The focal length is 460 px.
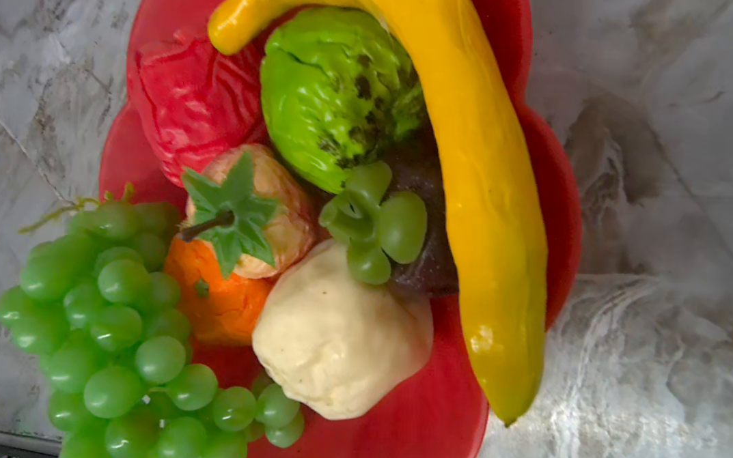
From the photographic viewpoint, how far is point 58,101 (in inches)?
16.00

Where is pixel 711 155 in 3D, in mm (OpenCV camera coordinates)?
(128, -25, 154)

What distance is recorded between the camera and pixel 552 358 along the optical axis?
187mm

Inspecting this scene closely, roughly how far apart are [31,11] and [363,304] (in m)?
0.410

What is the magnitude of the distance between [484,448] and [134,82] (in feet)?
0.720

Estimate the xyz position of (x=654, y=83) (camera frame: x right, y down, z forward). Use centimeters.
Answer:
(11.2, -5.2, 16.6)

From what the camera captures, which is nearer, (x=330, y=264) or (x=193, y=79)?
(x=330, y=264)

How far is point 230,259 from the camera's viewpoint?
0.609 ft

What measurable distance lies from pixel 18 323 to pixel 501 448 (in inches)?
8.27

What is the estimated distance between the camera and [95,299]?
0.208 m

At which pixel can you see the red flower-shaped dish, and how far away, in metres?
(407,454), 0.184 metres

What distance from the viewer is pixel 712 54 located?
0.155m

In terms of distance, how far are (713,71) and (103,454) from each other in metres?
0.270

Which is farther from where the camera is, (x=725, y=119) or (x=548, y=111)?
(x=548, y=111)

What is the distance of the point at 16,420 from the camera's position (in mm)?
460

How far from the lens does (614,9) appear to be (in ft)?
0.573

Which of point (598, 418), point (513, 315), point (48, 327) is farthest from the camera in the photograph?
point (48, 327)

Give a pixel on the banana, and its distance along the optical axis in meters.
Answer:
(463, 88), 0.133 meters

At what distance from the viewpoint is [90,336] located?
0.202 m
